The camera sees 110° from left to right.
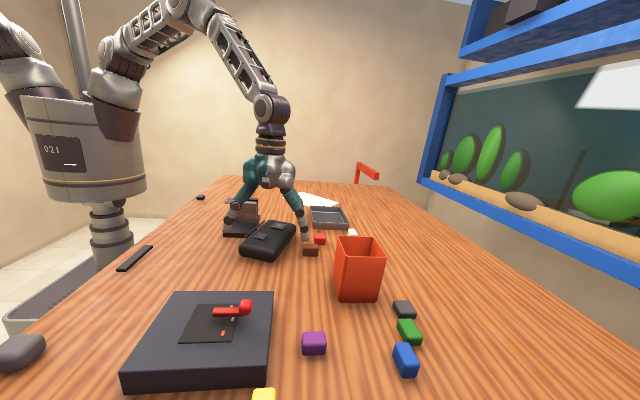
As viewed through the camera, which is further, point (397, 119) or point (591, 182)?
point (397, 119)

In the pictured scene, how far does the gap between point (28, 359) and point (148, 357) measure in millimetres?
192

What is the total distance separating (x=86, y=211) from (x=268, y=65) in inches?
90.50

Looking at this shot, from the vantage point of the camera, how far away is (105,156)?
95.3 cm

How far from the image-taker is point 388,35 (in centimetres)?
223.1

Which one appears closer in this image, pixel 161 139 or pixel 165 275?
pixel 165 275

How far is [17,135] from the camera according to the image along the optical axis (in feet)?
5.347

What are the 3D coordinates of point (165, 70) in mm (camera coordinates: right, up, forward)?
(-1440, 1207, 2103)

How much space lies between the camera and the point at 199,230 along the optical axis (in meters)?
0.800

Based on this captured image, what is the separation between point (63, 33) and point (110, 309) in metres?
2.796

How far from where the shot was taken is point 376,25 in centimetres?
219.1

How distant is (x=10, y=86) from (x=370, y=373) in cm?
151.1

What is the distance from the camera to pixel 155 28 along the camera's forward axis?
72.4cm

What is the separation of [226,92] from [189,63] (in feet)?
1.267

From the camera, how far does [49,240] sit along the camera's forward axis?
1.895 meters

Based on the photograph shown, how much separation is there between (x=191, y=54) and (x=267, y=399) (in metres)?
2.653

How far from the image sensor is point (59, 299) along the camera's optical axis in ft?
3.472

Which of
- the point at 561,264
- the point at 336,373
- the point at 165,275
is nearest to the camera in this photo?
the point at 336,373

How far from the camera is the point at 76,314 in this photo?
438 mm

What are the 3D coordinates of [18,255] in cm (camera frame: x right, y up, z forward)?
(-224.4, -41.3, 168.0)

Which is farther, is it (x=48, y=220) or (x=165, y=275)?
(x=48, y=220)

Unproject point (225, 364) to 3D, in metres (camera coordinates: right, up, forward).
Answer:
(-0.139, -0.242, 0.332)

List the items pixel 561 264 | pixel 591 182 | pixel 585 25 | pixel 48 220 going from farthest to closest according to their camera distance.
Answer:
pixel 48 220, pixel 561 264, pixel 585 25, pixel 591 182
